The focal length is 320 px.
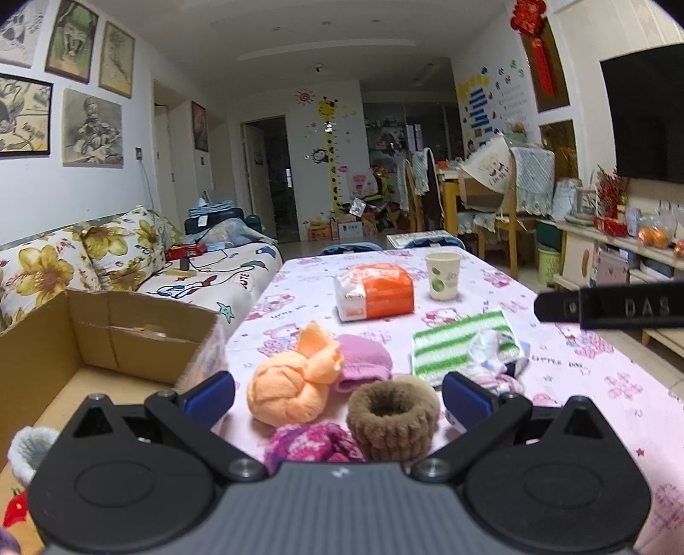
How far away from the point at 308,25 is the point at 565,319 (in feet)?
9.952

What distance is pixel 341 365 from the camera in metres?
0.287

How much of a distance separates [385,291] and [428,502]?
1.446 ft

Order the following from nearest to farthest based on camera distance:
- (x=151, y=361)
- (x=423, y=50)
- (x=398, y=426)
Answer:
1. (x=398, y=426)
2. (x=151, y=361)
3. (x=423, y=50)

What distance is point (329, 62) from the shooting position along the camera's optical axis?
9.345 ft

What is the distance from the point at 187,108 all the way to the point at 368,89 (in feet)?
8.676

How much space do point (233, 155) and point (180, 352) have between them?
399.3cm

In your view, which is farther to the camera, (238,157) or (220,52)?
(238,157)

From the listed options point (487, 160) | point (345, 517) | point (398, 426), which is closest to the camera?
point (345, 517)

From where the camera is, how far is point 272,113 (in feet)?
11.783

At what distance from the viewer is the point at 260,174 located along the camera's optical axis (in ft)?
14.131

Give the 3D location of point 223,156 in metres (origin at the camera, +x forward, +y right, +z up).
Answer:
(3.575, -1.477, 1.817)

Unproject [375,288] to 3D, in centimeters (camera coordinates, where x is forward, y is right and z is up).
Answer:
(48.5, 5.4, 1.7)

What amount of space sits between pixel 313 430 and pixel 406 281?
1.083ft

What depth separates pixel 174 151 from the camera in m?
2.476

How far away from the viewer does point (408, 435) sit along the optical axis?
214 mm

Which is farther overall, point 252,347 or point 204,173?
point 204,173

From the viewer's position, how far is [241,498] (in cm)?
4.9

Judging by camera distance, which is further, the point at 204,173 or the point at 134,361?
the point at 204,173

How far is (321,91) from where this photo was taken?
11.514 ft

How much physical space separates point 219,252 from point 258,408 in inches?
63.19

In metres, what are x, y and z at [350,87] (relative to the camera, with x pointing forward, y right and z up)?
(3.530, 0.136, 2.785)

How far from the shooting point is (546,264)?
1610 mm
